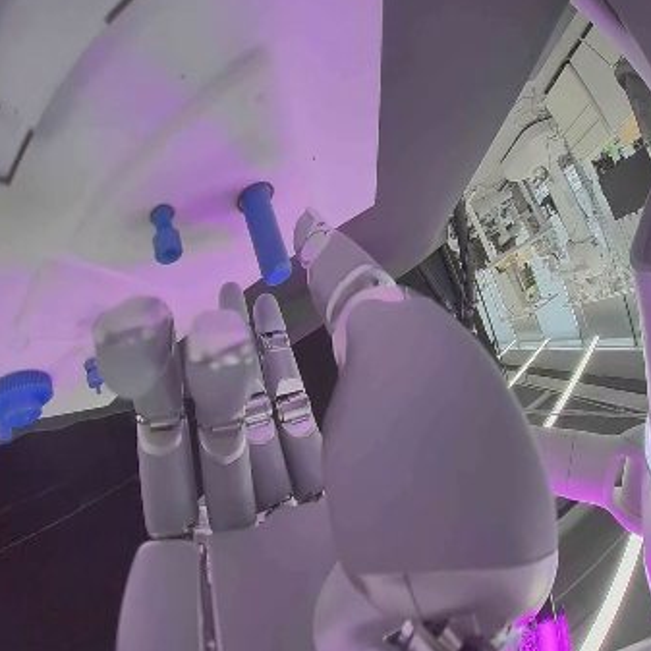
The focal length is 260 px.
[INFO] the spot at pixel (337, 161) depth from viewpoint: 15.6 centimetres
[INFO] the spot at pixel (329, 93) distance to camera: 10.8 centimetres
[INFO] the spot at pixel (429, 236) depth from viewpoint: 45.6 centimetres
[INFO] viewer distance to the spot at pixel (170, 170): 9.5 centimetres
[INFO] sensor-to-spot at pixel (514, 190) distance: 269.0 centimetres
